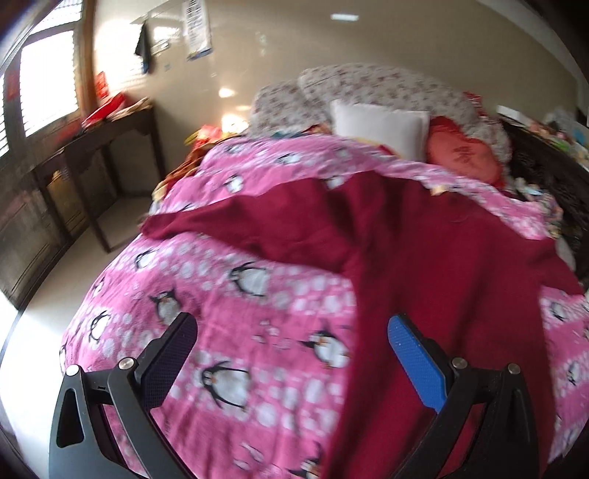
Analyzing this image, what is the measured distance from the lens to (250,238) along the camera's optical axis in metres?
0.319

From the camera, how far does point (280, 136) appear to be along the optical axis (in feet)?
2.559

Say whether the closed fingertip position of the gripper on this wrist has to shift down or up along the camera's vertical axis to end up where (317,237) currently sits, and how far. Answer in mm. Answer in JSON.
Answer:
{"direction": "up", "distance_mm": 49}

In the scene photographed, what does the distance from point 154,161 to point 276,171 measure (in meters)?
1.722

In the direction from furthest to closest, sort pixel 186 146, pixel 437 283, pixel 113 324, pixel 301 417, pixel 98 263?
1. pixel 186 146
2. pixel 98 263
3. pixel 437 283
4. pixel 113 324
5. pixel 301 417

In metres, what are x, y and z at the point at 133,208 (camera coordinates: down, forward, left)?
(-0.354, 1.666, 1.453)

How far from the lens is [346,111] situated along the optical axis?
797mm

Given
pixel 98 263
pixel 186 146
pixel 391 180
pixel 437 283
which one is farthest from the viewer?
pixel 186 146

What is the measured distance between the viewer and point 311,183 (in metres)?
0.321

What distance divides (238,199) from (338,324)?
0.814 feet

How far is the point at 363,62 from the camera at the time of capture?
33.74 inches

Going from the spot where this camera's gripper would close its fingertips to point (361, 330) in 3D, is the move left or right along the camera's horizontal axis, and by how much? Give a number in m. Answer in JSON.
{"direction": "right", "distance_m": 0.074}

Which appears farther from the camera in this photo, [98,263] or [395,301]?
[98,263]

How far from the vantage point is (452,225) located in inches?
11.99

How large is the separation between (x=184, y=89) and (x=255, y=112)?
791mm

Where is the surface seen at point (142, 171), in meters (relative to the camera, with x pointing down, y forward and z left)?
(-0.691, 1.635, 1.358)

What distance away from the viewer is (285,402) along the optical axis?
18.1 centimetres

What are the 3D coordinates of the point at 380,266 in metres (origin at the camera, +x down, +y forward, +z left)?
(0.025, 0.274, -0.113)

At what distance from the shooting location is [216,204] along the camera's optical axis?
36.2 cm

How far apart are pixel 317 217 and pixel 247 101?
4.161ft

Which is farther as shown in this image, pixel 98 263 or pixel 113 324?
pixel 98 263

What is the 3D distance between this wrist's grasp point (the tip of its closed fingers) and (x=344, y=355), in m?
0.127

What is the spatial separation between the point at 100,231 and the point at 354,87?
177.2 centimetres

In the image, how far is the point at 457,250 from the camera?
0.902 ft

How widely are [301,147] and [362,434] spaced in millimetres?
502

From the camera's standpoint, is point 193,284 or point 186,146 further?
point 186,146

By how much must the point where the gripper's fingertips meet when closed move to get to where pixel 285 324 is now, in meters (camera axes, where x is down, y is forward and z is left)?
(0.051, 0.115, 0.008)
